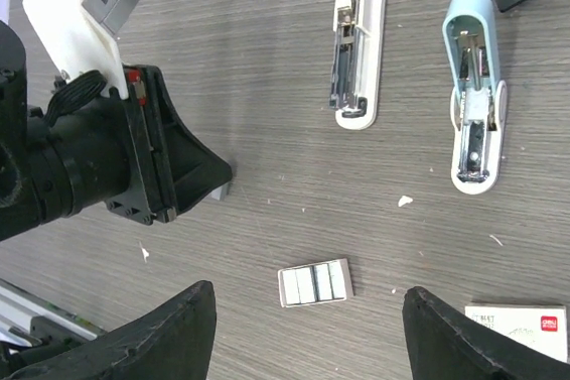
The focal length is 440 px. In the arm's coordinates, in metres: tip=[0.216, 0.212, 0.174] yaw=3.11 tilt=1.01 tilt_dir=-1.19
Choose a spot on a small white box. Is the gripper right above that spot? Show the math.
Small white box: at (317, 282)
Where the gripper would land: (443, 273)
Gap right in the picture ≈ -0.092 m
Gap up in the picture ≈ -0.009 m
Picture right, in the arm's axes = (cos(yaw), sin(yaw)) = (cos(3.11), sin(3.11)) = (-1.000, 0.032)
Picture up, in the arm's axes = (-sin(yaw), cos(yaw)) = (-0.032, -1.000)
Move = gap right * picture right + gap up * picture up = -0.092 * (-1.000, 0.032) + (-0.009) * (-0.032, -1.000) = (0.092, 0.006) m
Target = tip + move = (0.216, 0.212) + (0.092, 0.006) = (0.308, 0.218) m
Length of the move = sqrt(0.092^2 + 0.006^2) = 0.092 m
Lined up (within 0.02 m)? 0.092 >= 0.02, so no
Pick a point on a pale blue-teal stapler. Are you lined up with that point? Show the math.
Pale blue-teal stapler: at (477, 99)
Where the gripper would land: (443, 273)
Gap right in the picture ≈ 0.028 m
Gap up in the picture ≈ 0.103 m
Picture right, in the arm's axes = (cos(yaw), sin(yaw)) = (cos(3.11), sin(3.11)) = (-1.000, 0.032)
Picture up, in the arm's axes = (-sin(yaw), cos(yaw)) = (-0.032, -1.000)
Move = gap right * picture right + gap up * picture up = 0.028 * (-1.000, 0.032) + 0.103 * (-0.032, -1.000) = (-0.031, -0.102) m
Target = tip + move = (0.216, 0.212) + (-0.031, -0.102) = (0.185, 0.110) m
Length of the move = sqrt((-0.031)^2 + (-0.102)^2) = 0.107 m
Lined up (within 0.02 m)? 0.107 >= 0.02, so no
